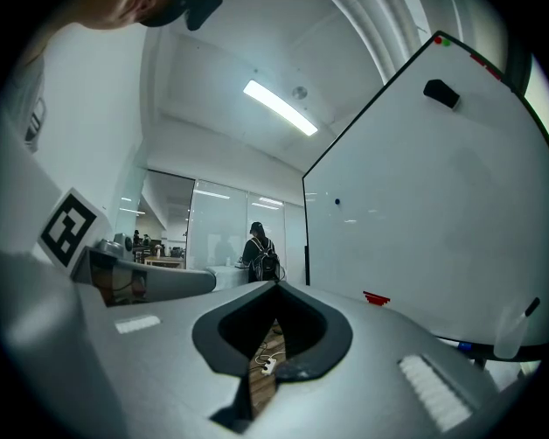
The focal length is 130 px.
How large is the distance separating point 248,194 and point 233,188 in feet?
1.180

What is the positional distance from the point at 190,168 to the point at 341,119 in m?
2.918

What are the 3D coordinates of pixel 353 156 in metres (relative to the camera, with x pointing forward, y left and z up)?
(0.543, -0.382, 0.306)

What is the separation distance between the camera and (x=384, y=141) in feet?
1.229

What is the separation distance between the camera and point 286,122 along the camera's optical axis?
2188mm

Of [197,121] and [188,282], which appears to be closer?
[188,282]

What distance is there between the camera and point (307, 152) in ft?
9.986

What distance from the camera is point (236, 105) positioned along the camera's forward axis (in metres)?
1.784

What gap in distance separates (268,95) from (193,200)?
2.036 m

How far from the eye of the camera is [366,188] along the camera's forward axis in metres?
0.486

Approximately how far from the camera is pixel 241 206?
9.010 feet

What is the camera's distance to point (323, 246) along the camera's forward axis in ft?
2.593

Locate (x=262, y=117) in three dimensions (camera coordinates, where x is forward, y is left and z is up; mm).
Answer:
(2078, 225, 1889)

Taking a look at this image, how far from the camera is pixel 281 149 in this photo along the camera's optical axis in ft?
9.729

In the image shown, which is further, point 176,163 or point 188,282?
point 176,163

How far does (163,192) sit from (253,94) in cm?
210.5

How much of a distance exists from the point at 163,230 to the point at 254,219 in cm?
178.0

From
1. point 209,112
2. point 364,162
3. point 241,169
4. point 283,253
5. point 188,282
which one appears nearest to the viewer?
point 188,282

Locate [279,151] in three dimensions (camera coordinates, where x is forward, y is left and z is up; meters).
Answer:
(3.065, -0.116, 1.690)

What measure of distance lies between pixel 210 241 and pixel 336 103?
320.7 centimetres

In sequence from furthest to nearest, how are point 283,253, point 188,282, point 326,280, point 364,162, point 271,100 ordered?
point 283,253
point 271,100
point 326,280
point 364,162
point 188,282

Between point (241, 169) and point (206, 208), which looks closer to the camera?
point (206, 208)

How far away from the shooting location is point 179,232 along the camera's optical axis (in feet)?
6.586
